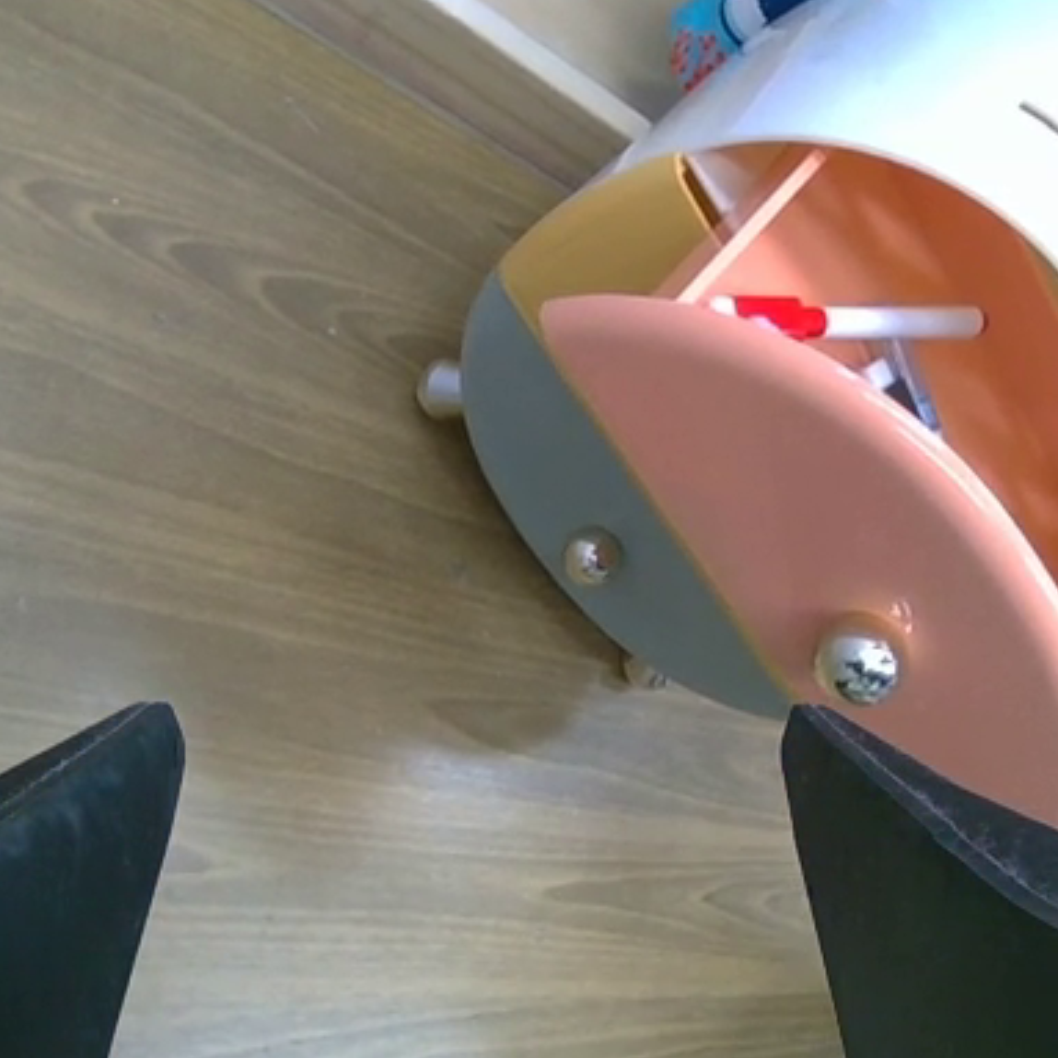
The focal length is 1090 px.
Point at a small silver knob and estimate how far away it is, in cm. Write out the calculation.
Location: (857, 658)
Endpoints: (826, 642), (893, 686)
Size in pixels = √((893 - 826)² + (686 - 642)²) = 80 px
Physical size ≈ 1.9 cm
Depth = focal length · physical size / size in pixels = 1090 · 1.9 / 80 = 25.9 cm
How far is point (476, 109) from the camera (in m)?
0.469
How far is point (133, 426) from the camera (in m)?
0.370
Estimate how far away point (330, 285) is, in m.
0.428
